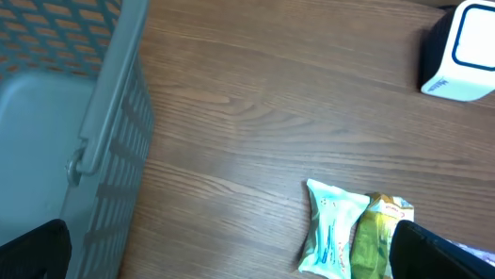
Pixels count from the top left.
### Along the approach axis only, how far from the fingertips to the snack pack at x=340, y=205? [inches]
Roughly 10.1 inches

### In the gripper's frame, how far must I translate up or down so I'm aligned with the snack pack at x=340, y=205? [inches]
Down: 8.0 inches

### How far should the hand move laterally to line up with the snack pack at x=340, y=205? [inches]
Right: 6.1 inches

